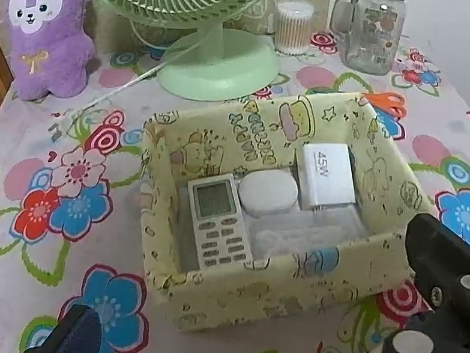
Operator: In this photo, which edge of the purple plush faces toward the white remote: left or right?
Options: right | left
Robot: right
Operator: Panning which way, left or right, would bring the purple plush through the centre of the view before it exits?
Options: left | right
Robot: left
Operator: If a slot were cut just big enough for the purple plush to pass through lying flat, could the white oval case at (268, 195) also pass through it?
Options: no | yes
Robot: yes
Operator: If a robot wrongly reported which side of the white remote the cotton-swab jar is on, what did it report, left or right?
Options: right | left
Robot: left
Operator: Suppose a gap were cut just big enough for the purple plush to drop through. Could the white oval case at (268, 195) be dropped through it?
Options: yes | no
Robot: yes
